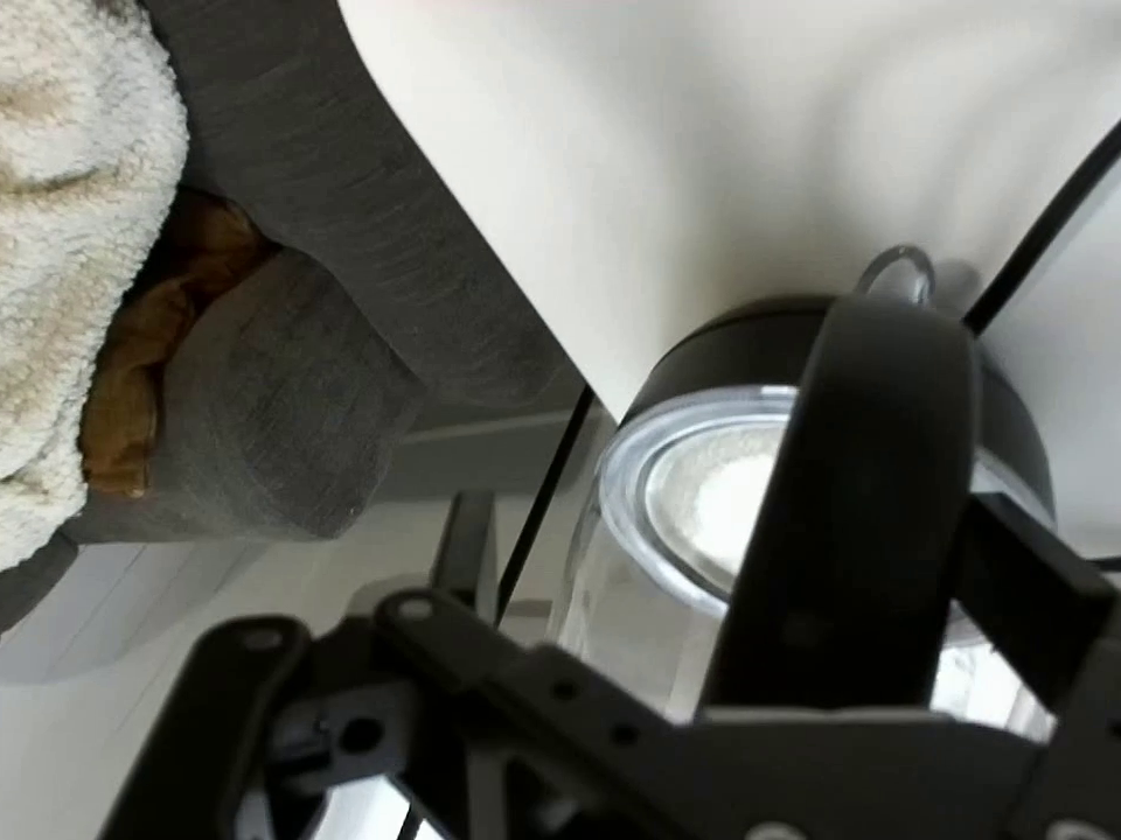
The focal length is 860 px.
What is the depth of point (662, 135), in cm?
26.2
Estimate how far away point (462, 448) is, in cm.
192.9
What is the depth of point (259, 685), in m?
0.10
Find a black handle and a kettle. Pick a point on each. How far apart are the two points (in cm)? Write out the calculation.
Black handle: at (842, 502), depth ≈ 15.6 cm
Kettle: at (647, 530), depth ≈ 32.9 cm
Gap in the image plane ≈ 3.3 cm
Depth gap = 32.9 - 15.6 = 17.3 cm
Total distance = √(gap in the image plane² + depth gap²) = √(3.3² + 17.3²) = 17.6 cm
